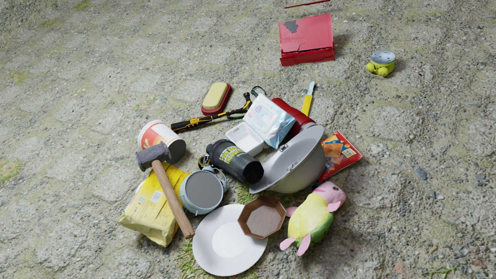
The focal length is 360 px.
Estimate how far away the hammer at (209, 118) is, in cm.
128.4
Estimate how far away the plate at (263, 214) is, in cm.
94.2
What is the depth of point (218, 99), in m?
1.350
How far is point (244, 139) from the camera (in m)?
1.139
